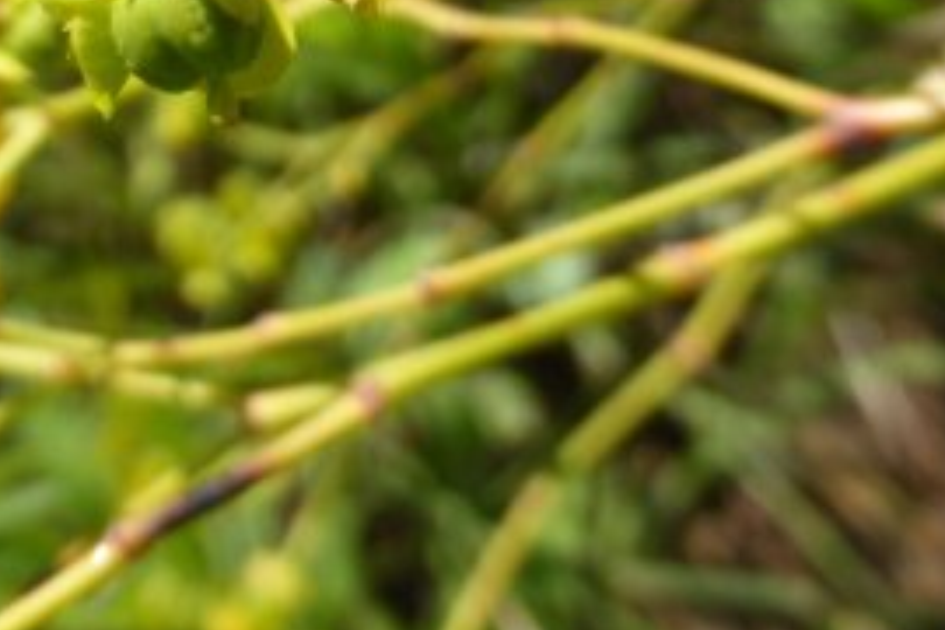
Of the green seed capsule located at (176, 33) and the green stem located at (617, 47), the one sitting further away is the green stem.
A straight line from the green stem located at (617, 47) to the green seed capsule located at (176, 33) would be 3.4 cm long.
